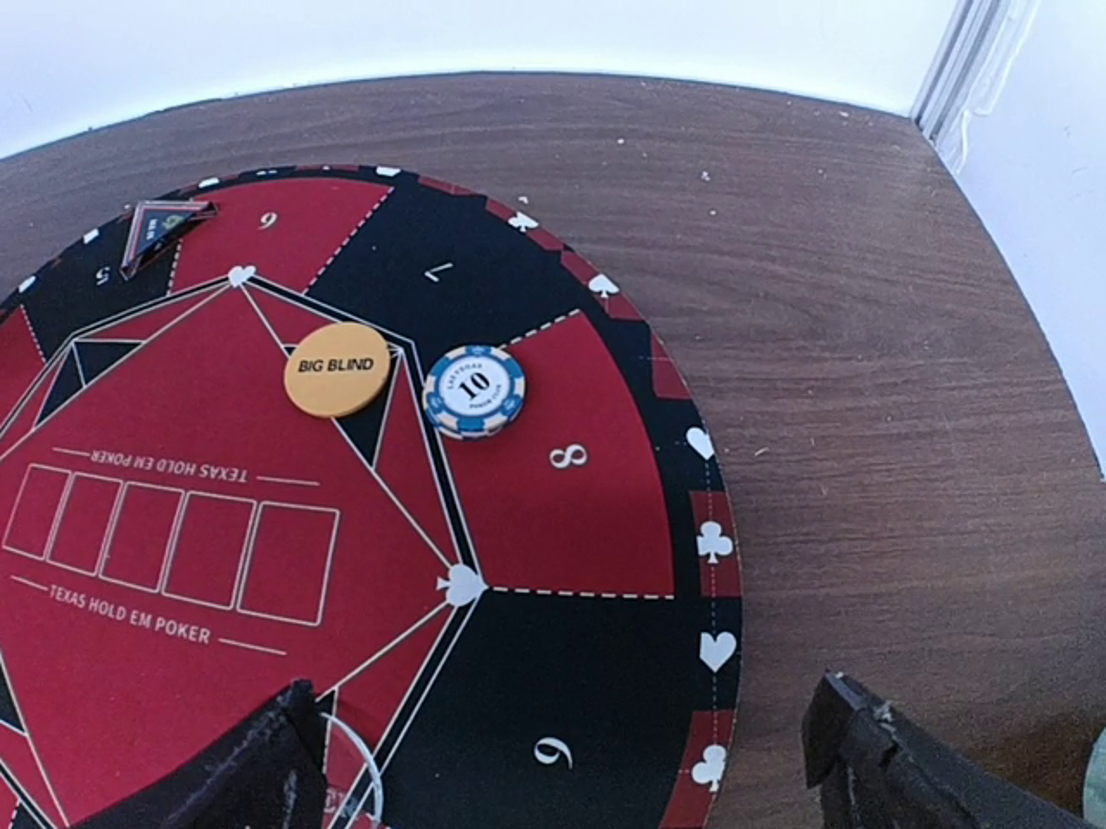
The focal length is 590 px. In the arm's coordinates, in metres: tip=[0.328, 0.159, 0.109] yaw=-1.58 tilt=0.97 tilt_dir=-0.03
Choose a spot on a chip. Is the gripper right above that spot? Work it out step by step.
Chip: pixel (474, 396)
Spot straight below the gripper: (562, 730)
Offset right in the image ≈ -0.034 m
Offset up in the image ≈ 0.124 m
Image right, in the arm's axes = (cos(yaw), sin(yaw)) = (cos(-1.58), sin(-1.58)) = (-0.009, -1.000)
Image up, in the arm's axes = (-sin(yaw), cos(yaw)) = (1.000, -0.009)
Move = offset right · image right + offset up · image up = -0.034 · (-0.009, -1.000) + 0.124 · (1.000, -0.009) = (0.124, 0.033) m
New position = tip + move = (0.328, 0.159) + (0.124, 0.033) = (0.452, 0.192) m
Length of the move = √(0.124² + 0.033²) = 0.128 m
Lined up (within 0.02 m)? 0.128 ≥ 0.02, so no
